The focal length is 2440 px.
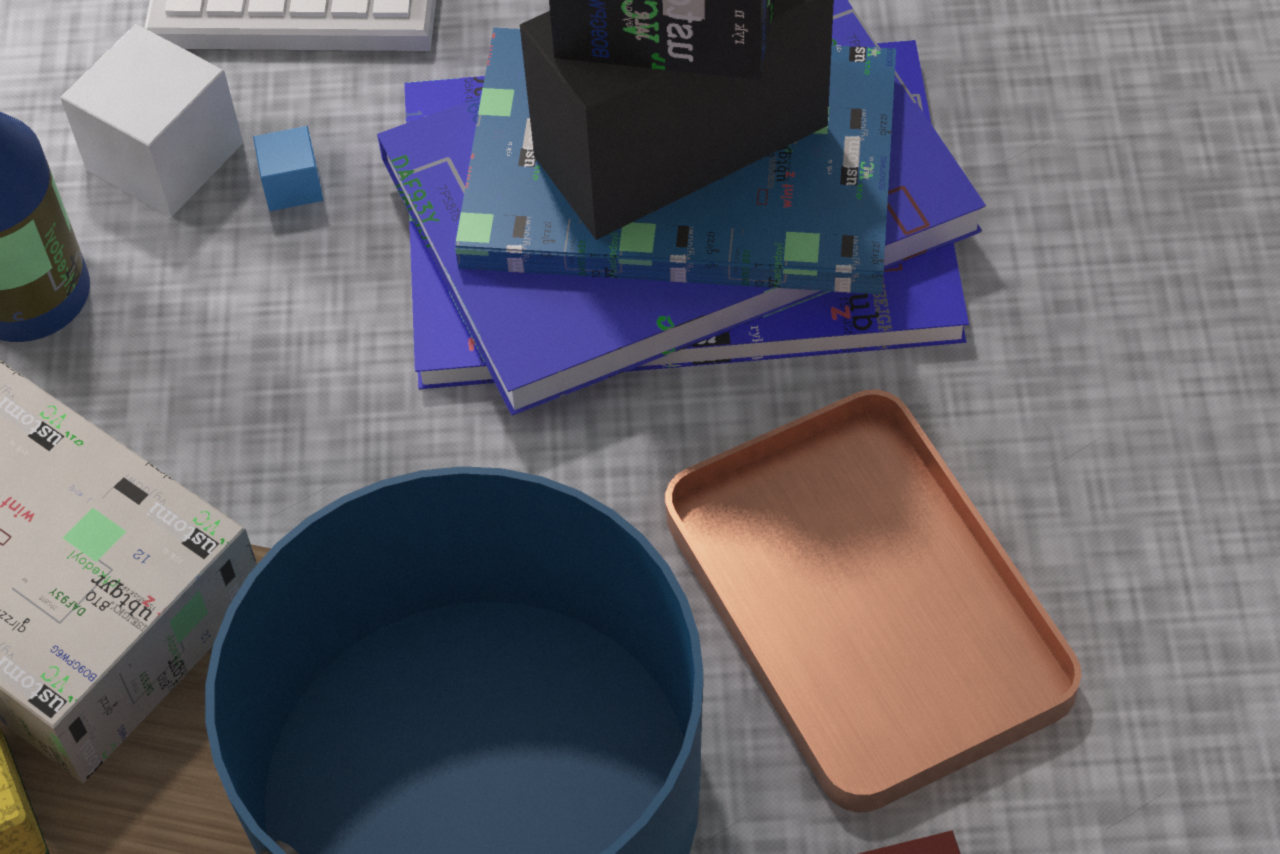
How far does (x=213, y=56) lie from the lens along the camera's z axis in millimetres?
1114

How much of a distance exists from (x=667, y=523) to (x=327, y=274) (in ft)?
0.633

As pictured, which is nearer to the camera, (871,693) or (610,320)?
(871,693)

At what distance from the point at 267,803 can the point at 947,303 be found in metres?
0.343

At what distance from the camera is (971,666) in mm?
930

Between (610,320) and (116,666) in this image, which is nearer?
(116,666)

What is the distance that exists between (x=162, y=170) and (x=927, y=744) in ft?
1.333

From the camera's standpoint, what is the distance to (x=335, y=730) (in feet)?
3.024

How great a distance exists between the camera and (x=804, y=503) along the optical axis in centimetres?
97.2

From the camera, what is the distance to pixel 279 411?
100.7cm

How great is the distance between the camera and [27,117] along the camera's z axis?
1098 mm

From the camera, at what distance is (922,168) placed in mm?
1024

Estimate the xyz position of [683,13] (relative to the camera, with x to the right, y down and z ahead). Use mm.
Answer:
(16, -153, 902)

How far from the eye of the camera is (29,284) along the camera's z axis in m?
1.002

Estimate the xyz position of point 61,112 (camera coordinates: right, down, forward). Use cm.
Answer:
(-26.1, -14.2, 109.9)

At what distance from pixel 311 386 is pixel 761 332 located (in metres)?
0.188
